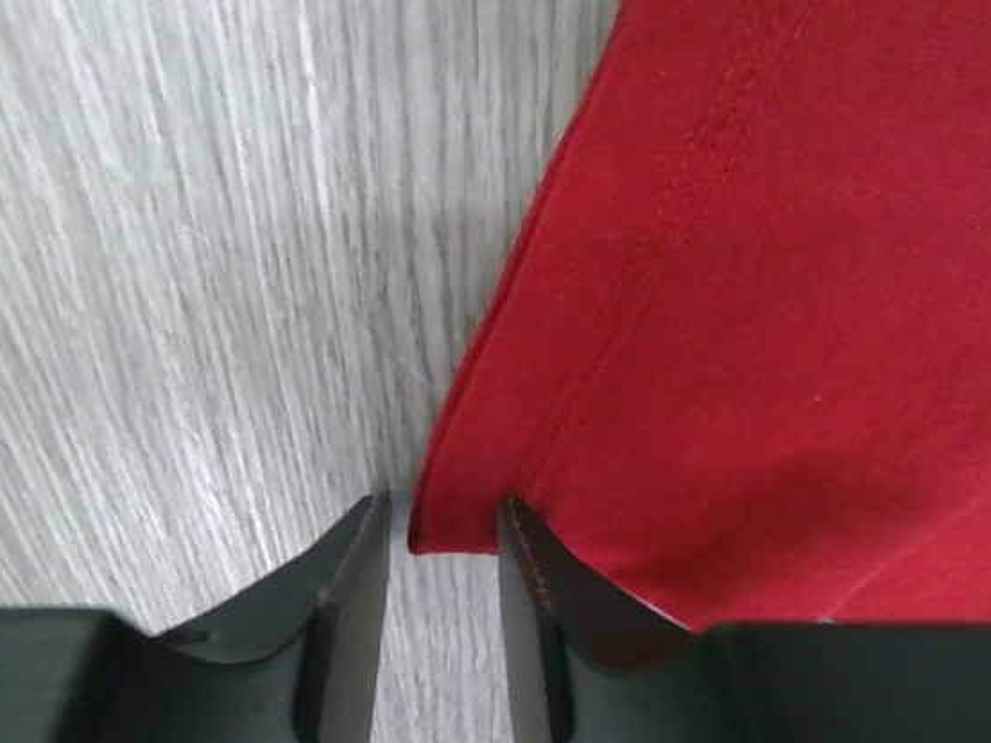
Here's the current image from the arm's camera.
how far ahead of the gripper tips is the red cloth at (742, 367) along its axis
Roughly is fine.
1 centimeter.
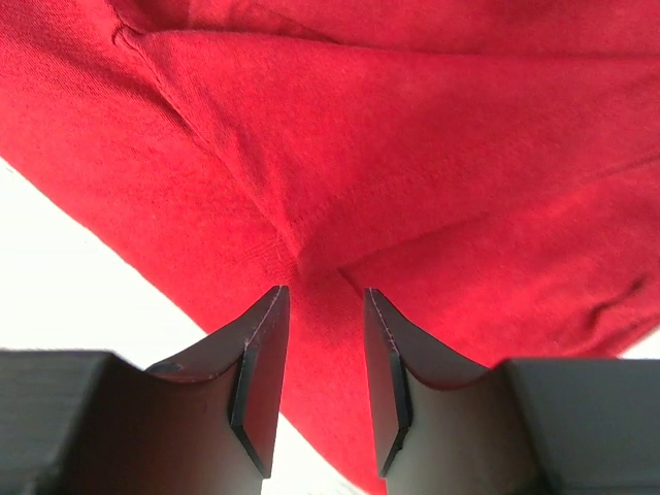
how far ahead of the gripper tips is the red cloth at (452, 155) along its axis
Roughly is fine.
4 centimeters.
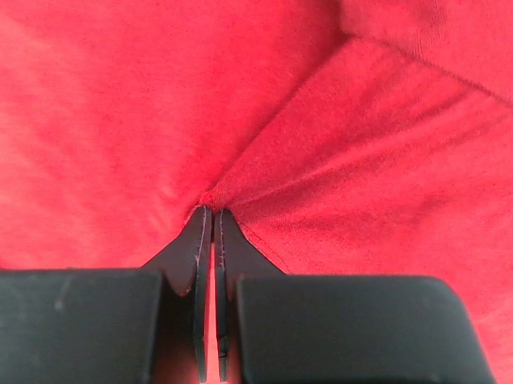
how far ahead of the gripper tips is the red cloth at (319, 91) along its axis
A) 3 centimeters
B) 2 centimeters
A
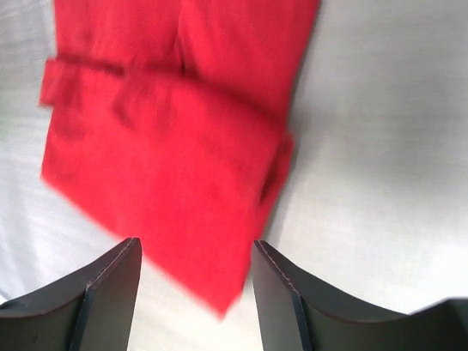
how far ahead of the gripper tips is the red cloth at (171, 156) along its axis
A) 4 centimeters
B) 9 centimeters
B
